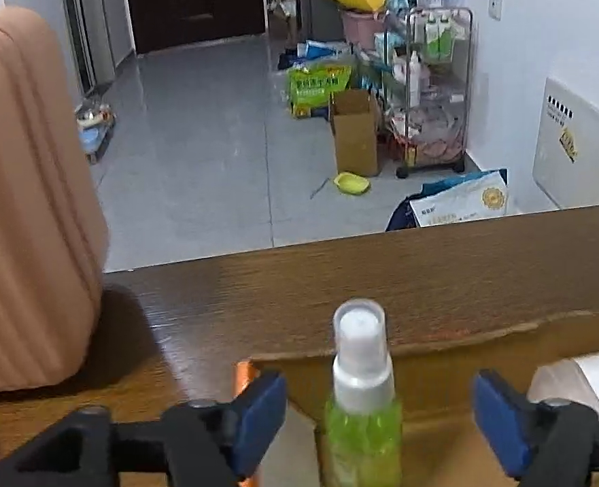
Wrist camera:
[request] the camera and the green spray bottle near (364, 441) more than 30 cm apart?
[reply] No
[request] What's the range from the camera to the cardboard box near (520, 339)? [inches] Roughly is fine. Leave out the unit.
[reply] 9
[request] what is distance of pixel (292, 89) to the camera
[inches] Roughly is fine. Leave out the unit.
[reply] 98
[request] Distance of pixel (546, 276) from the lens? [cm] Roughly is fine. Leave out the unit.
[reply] 36
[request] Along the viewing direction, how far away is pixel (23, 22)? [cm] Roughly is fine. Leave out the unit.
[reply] 26
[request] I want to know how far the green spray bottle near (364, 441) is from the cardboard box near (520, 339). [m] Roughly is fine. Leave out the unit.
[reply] 0.10
